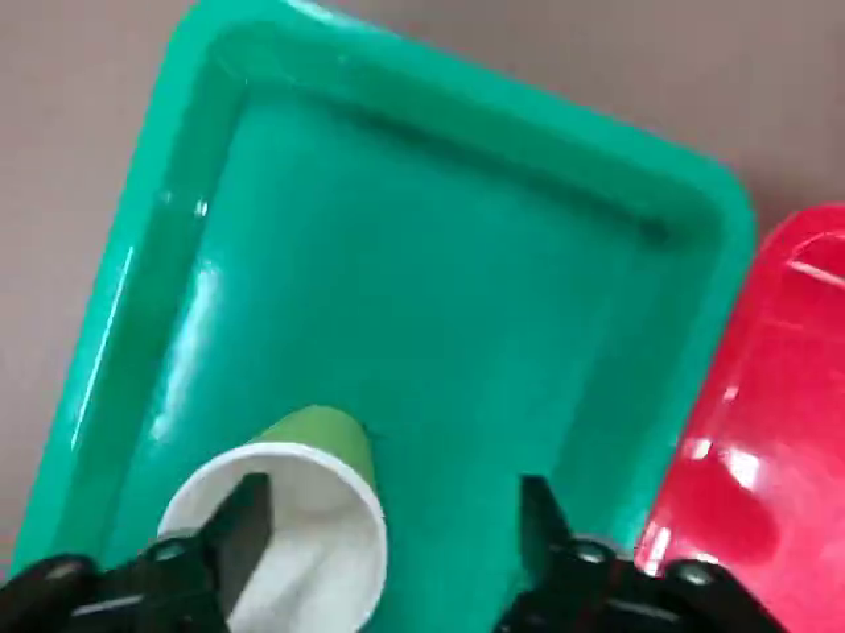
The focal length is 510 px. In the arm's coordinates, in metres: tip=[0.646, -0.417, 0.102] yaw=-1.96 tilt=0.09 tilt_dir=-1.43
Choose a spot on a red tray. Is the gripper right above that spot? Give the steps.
Red tray: at (753, 495)
Spot straight below the gripper: (396, 408)
Error right in the picture ≈ 0.190 m
Error up in the picture ≈ -0.051 m
Picture right, in the arm's axes = (cos(yaw), sin(yaw)) = (cos(-1.96), sin(-1.96)) = (-0.379, -0.925)
Picture up, in the arm's axes = (-sin(yaw), cos(yaw)) = (0.925, -0.379)
Move = error right × picture right + error up × picture up = 0.190 × (-0.379, -0.925) + (-0.051) × (0.925, -0.379) = (-0.119, -0.156) m
Goal = tip + move = (0.646, -0.417) + (-0.119, -0.156) = (0.527, -0.573) m
Length of the move = √((-0.119)² + (-0.156)²) = 0.196 m
Lined up (within 0.02 m)? 0.196 ≥ 0.02, so no
